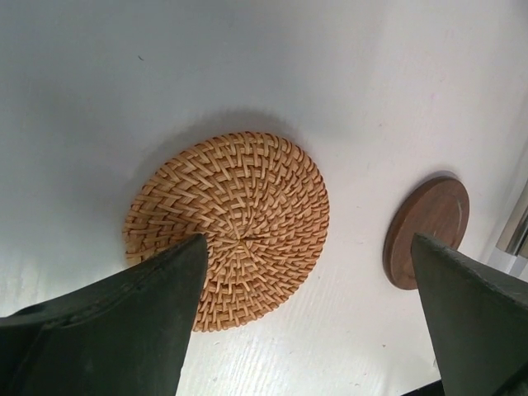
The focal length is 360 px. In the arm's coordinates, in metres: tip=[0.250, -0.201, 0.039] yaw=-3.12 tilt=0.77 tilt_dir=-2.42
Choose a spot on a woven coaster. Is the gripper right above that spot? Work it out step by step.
Woven coaster: pixel (238, 191)
Where the gripper would land: (276, 219)
Gap right in the picture ≈ -0.018 m
Gap up in the picture ≈ 0.018 m
Picture right, in the arm's axes = (cos(yaw), sin(yaw)) = (cos(-3.12), sin(-3.12)) = (-1.000, -0.022)
Picture up, in the arm's axes = (-sin(yaw), cos(yaw)) = (0.022, -1.000)
Move = gap right · picture right + gap up · picture up = -0.018 · (-1.000, -0.022) + 0.018 · (0.022, -1.000) = (0.018, -0.018) m
Target = tip + move = (0.250, -0.201) + (0.018, -0.018) = (0.268, -0.219) m
Length of the move = √(0.018² + (-0.018)²) = 0.025 m
Lined up (within 0.02 m)? 0.025 ≥ 0.02, so no
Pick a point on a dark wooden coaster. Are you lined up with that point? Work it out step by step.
Dark wooden coaster: pixel (432, 212)
Where the gripper would land: (276, 219)
Gap right in the picture ≈ 0.128 m
Gap up in the picture ≈ -0.035 m
Picture right, in the arm's axes = (cos(yaw), sin(yaw)) = (cos(-3.12), sin(-3.12)) = (-1.000, -0.022)
Picture up, in the arm's axes = (-sin(yaw), cos(yaw)) = (0.022, -1.000)
Move = gap right · picture right + gap up · picture up = 0.128 · (-1.000, -0.022) + (-0.035) · (0.022, -1.000) = (-0.129, 0.032) m
Target = tip + move = (0.250, -0.201) + (-0.129, 0.032) = (0.121, -0.169) m
Length of the move = √((-0.129)² + 0.032²) = 0.133 m
Lined up (within 0.02 m)? 0.133 ≥ 0.02, so no
